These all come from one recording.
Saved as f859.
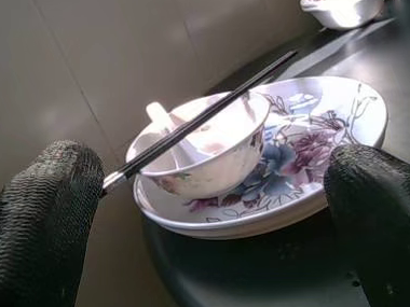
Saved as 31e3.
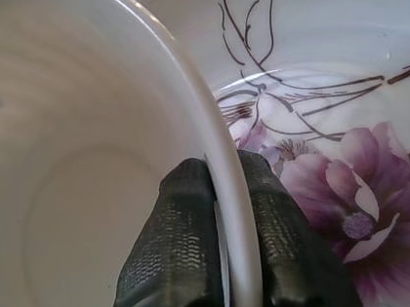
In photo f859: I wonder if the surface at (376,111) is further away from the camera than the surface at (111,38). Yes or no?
No
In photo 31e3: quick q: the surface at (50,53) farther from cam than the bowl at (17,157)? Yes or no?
No
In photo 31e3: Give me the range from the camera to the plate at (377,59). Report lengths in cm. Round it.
12 centimeters
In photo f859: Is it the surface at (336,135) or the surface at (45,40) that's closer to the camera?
The surface at (336,135)
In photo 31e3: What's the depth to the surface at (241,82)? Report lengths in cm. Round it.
14 centimeters
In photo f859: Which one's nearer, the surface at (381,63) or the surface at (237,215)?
The surface at (237,215)
